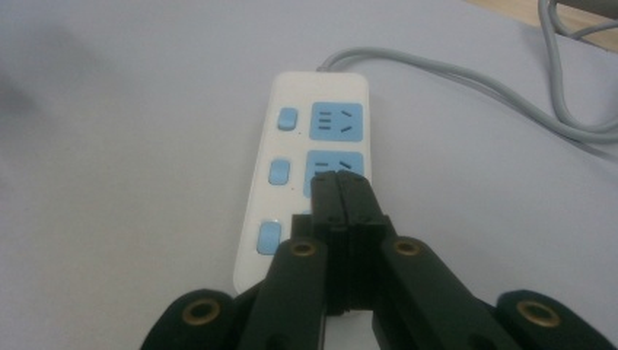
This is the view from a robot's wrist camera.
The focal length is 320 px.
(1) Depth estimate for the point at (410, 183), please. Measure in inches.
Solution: The point at (410, 183) sits about 8.6in away.
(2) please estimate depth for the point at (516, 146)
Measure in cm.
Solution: 23.3cm, roughly.
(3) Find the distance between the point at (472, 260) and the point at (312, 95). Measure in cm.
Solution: The distance is about 14.9cm.
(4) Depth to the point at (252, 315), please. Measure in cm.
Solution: The depth is 5.4cm.
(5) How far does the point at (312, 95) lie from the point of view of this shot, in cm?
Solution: That's 22.7cm.
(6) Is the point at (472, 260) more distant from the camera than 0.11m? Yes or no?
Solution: Yes
